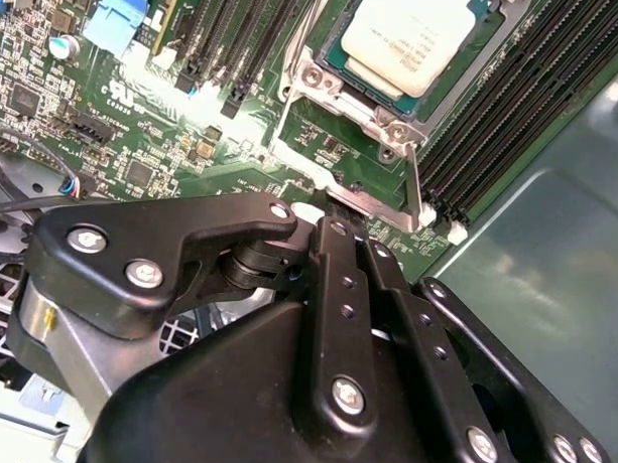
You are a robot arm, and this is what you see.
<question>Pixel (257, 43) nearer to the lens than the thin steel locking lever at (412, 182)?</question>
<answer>yep</answer>
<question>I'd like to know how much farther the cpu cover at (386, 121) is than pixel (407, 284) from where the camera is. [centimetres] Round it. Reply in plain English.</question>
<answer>6cm farther.</answer>
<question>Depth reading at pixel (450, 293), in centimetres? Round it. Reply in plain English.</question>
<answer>Around 13cm.</answer>
